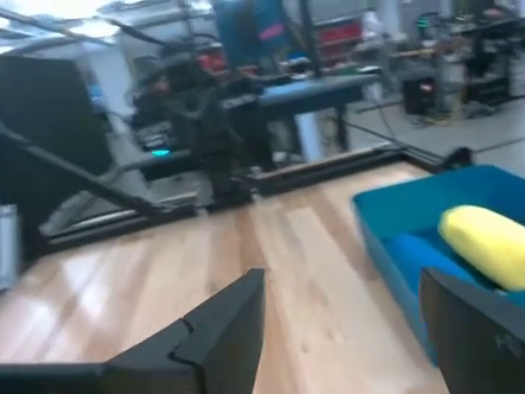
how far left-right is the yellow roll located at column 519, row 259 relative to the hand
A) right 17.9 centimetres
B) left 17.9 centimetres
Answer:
A
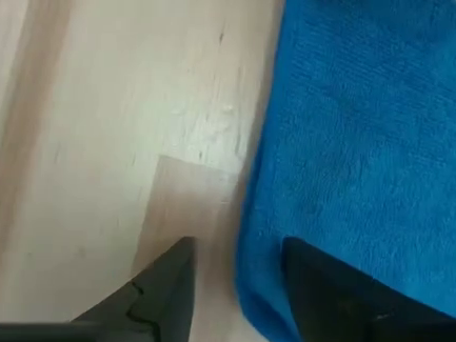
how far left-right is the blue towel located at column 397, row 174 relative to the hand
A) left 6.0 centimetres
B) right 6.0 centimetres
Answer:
B
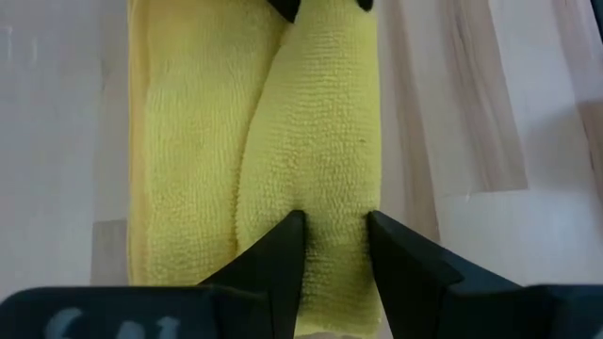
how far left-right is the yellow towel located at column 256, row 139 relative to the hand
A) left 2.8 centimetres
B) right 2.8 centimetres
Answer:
A
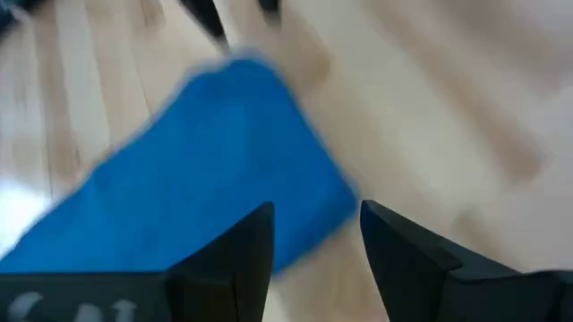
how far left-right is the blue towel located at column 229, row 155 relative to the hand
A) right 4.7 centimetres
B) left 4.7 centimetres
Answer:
B
